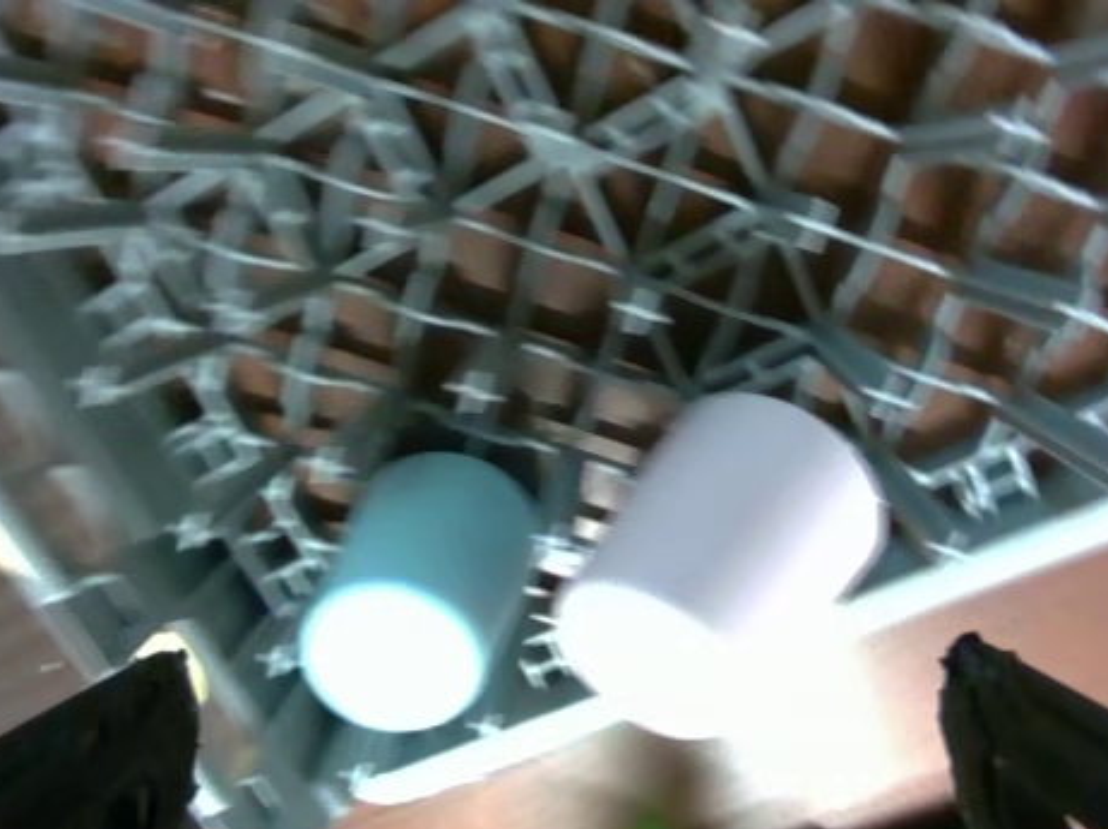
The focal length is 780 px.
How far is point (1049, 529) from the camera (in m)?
0.292
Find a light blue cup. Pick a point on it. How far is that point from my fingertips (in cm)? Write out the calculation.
Where the fingertips would meet: at (551, 715), depth ≈ 9.5 cm
Light blue cup: at (419, 599), depth ≈ 23.4 cm
Forward = object depth − fingertip depth = 23.4 − 9.5 = 13.9 cm
Right of the fingertips ≈ -4.0 cm
Down from the fingertips ≈ 1.6 cm
Total distance = √(forward² + right² + down²) = √(13.9² + (-4.0)² + 1.6²) = 14.6 cm
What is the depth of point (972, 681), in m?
0.084
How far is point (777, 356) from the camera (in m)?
0.296
